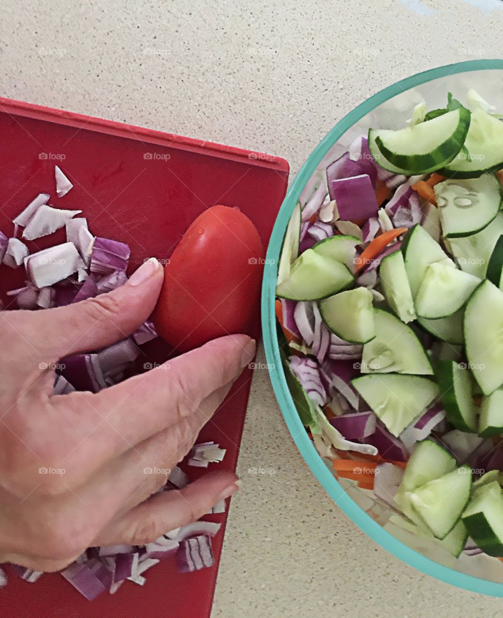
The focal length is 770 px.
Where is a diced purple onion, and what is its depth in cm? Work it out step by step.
Location: (47, 221)
Edges: (23, 234), (81, 210)
Size in pixels = sqrt((81 - 23)^2 + (234 - 210)^2) = 63 px
Actual size ≈ 2.9 cm
Distance from the camera = focal length * actual size / size in pixels = 770 * 2.9 / 63 = 35.4 cm
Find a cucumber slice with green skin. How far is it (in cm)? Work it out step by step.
Location: (423, 142)
Edges: (372, 153), (467, 131)
Size in pixels = sqrt((467 - 372)^2 + (153 - 131)^2) = 98 px
Actual size ≈ 4.0 cm
Distance from the camera = focal length * actual size / size in pixels = 770 * 4.0 / 98 = 31.4 cm
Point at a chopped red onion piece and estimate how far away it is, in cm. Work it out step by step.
Location: (53, 264)
Edges: (28, 273), (78, 255)
Size in pixels = sqrt((78 - 28)^2 + (273 - 255)^2) = 53 px
Actual size ≈ 2.5 cm
Distance from the camera = focal length * actual size / size in pixels = 770 * 2.5 / 53 = 36.3 cm
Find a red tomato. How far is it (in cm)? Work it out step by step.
Location: (211, 280)
Edges: (179, 351), (240, 212)
Size in pixels = sqrt((240 - 179)^2 + (351 - 212)^2) = 152 px
Actual size ≈ 6.8 cm
Distance from the camera = focal length * actual size / size in pixels = 770 * 6.8 / 152 = 34.4 cm
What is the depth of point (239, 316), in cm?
35.3
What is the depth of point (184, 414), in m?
0.34
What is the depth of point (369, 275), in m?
0.33
